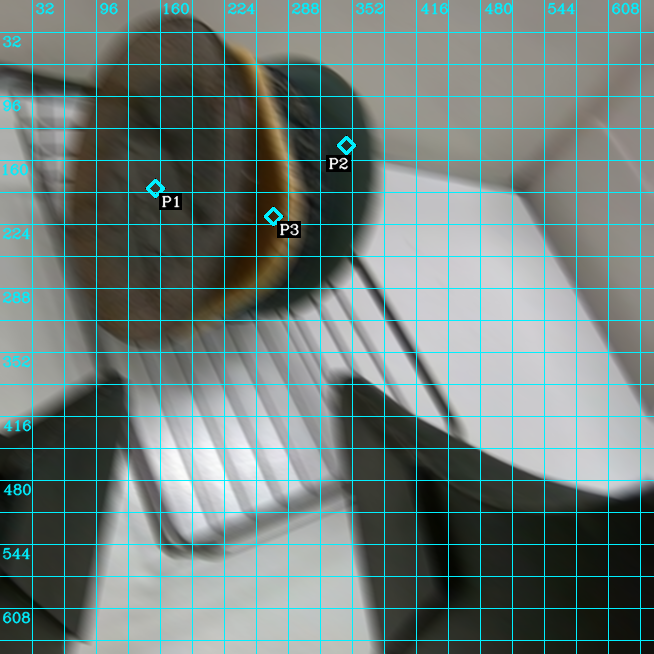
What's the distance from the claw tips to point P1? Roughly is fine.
11 inches

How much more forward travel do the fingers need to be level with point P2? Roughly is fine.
11 inches

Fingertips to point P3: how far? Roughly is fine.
9 inches

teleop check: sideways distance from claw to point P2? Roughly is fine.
right: 3 inches

